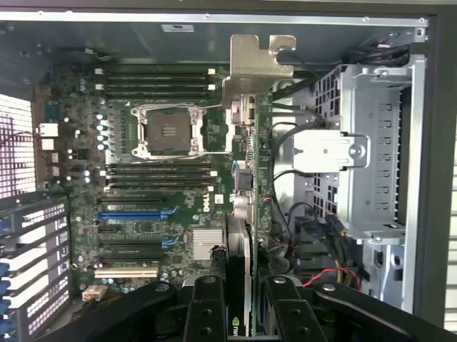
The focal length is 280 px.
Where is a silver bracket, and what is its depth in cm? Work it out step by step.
Pixel: (255, 69)
Edges: (230, 71), (293, 71)
Size in the image = 293 - 230 = 63 px
Real size ≈ 2.5 cm
Distance = focal length * real size / size in the image = 280 * 2.5 / 63 = 11.1 cm
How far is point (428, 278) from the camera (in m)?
0.262
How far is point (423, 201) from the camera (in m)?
0.255
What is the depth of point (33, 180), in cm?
34.7
